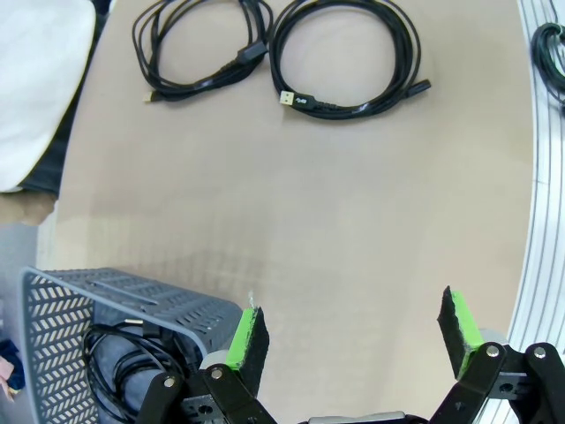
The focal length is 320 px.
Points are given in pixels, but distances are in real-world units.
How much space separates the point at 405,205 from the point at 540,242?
0.574 feet

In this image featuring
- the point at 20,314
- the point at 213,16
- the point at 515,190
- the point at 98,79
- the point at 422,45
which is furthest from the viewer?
the point at 98,79

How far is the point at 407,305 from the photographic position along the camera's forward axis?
30.2 centimetres

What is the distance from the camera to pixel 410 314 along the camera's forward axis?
0.986 ft

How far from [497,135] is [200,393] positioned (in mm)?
362

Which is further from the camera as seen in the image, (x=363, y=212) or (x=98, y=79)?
(x=98, y=79)

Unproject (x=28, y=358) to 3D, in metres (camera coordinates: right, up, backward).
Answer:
(-0.276, -0.153, -0.242)

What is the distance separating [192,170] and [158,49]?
0.597ft

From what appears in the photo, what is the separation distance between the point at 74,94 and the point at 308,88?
34.3cm

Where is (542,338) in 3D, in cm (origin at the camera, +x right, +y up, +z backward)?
(31.0, -14.5, -27.1)

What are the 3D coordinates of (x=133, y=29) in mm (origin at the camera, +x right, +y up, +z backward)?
(-204, 256, -350)

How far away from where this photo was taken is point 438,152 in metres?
0.30

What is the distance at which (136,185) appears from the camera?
356mm

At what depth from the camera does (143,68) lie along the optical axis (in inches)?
13.22

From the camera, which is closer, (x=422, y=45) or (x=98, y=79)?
(x=422, y=45)

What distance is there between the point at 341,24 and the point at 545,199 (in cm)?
31.2

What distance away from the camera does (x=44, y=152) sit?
38.1 cm

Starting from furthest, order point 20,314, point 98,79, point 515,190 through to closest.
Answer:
point 98,79
point 515,190
point 20,314

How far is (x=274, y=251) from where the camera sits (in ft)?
1.07

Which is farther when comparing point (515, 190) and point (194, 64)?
point (194, 64)

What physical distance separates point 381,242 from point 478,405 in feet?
0.83

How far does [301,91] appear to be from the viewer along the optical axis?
327 millimetres

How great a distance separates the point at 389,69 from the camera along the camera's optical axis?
31.2cm
